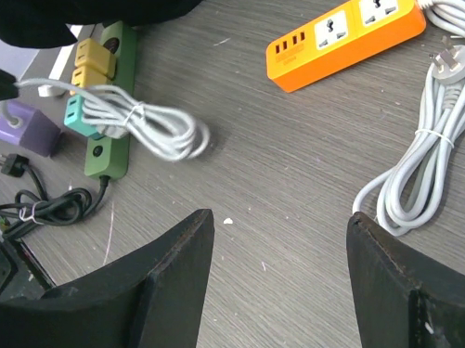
**What's the orange power strip at (368, 25)'s width?
[A] 2.0 centimeters
[B] 5.6 centimeters
[C] 2.9 centimeters
[D] 4.0 centimeters**
[B]

**Tell me how long the orange power strip at (368, 25) is, end to end.
[A] 3.4 centimeters
[B] 7.3 centimeters
[C] 33.8 centimeters
[D] 15.7 centimeters**
[D]

**In three-dimensional space, how far apart are the teal plug at (72, 121) and the orange power strip at (368, 25)?
[A] 35.1 centimeters
[B] 19.2 centimeters
[C] 64.1 centimeters
[D] 117.1 centimeters**
[A]

**Which is further off, the orange power strip at (368, 25) or the green power strip at (109, 150)?
[A] the green power strip
[B] the orange power strip**
[A]

